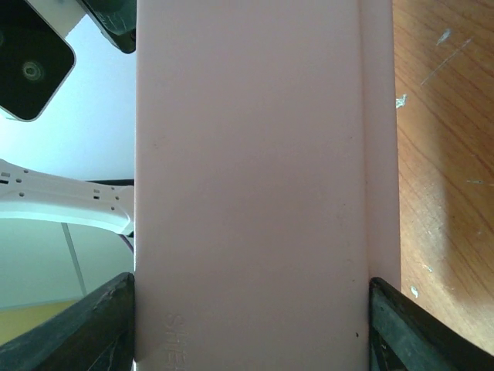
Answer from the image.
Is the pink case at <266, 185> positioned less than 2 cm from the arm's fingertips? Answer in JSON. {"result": false}
